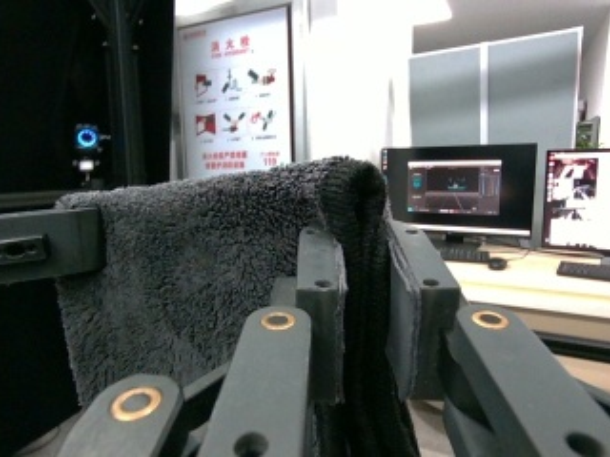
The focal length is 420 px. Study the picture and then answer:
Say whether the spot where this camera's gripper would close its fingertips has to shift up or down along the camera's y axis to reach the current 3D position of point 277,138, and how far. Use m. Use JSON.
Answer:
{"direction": "up", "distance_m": 0.339}

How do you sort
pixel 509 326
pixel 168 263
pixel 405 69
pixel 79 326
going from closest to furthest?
pixel 509 326 < pixel 168 263 < pixel 79 326 < pixel 405 69

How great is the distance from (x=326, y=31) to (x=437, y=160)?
2.176 feet

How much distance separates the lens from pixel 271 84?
1506 millimetres

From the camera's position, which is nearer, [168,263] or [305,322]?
[305,322]

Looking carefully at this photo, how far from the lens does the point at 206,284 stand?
0.136 m

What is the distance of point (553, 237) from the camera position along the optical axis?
1450mm

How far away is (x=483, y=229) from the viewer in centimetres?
161.6

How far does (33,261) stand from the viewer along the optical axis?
0.501 feet

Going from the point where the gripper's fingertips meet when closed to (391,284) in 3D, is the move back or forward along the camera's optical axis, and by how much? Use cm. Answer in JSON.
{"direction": "back", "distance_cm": 2.1}

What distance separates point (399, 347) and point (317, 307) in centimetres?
2.2

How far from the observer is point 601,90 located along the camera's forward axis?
2.482m

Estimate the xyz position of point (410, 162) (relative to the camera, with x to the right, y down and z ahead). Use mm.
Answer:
(450, -279, 1741)

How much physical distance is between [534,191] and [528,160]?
11.4 cm

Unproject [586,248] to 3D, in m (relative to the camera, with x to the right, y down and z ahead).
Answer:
(0.978, 0.070, 1.393)

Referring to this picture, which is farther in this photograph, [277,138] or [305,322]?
[277,138]

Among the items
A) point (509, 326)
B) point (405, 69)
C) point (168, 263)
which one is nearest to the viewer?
point (509, 326)

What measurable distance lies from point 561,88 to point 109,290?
1.859m

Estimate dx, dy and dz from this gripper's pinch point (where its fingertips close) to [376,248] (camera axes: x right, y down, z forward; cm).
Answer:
(0.3, -0.2, -1.8)

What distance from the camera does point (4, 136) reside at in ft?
4.243

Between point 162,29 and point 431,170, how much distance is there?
114.1 centimetres

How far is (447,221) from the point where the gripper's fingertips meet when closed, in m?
1.684

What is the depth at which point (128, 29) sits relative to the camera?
1.424 m

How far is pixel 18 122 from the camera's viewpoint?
1320 mm

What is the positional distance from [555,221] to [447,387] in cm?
161.8

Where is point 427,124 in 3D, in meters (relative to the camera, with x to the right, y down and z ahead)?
(0.570, -0.480, 1.892)

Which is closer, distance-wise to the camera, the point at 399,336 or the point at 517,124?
the point at 399,336
